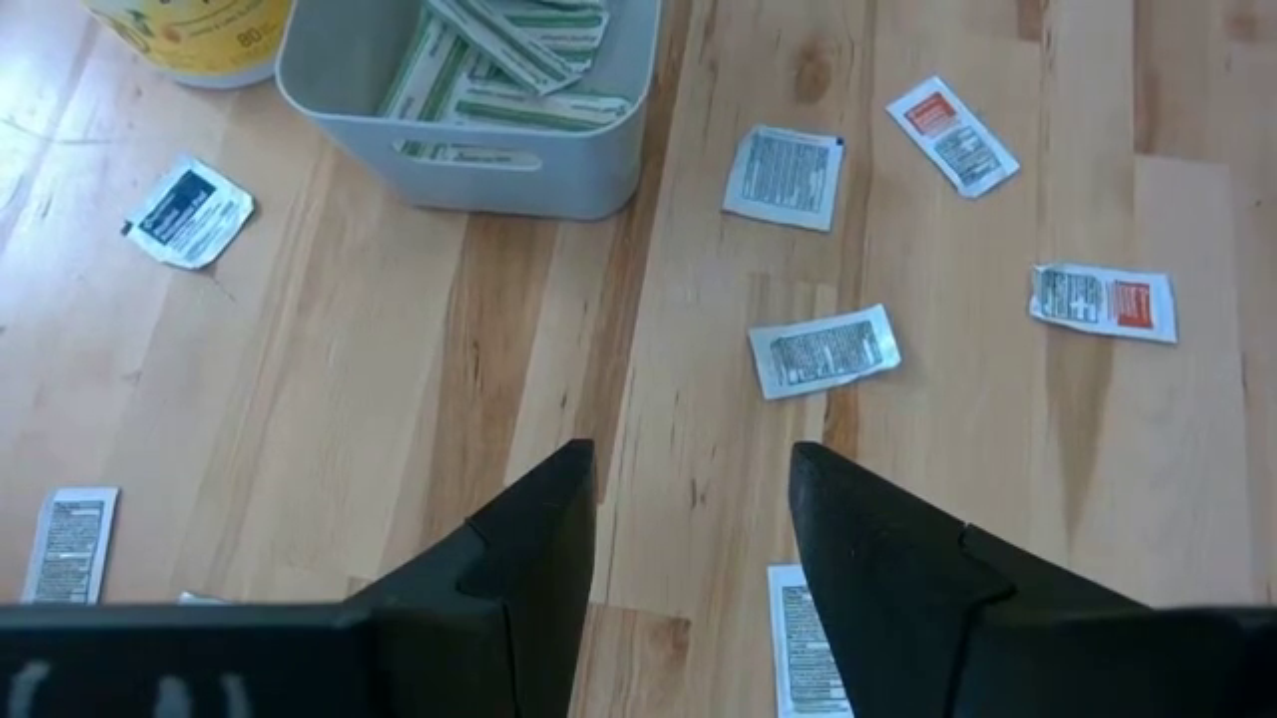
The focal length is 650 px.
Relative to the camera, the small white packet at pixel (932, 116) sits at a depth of 31.2 cm.
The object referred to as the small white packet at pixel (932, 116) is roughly 6.1 cm long.
